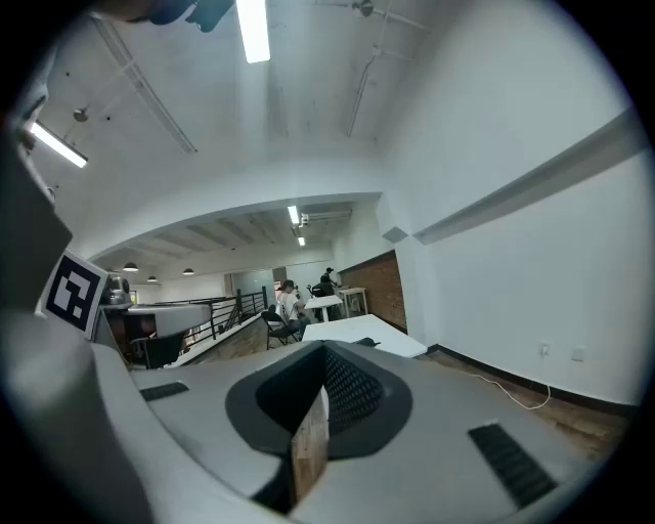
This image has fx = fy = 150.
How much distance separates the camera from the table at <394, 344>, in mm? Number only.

685

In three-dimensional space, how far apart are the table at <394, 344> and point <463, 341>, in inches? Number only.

42.9

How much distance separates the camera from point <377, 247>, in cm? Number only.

243.6

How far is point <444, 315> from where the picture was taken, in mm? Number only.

1330

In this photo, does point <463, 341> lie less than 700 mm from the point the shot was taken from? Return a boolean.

False

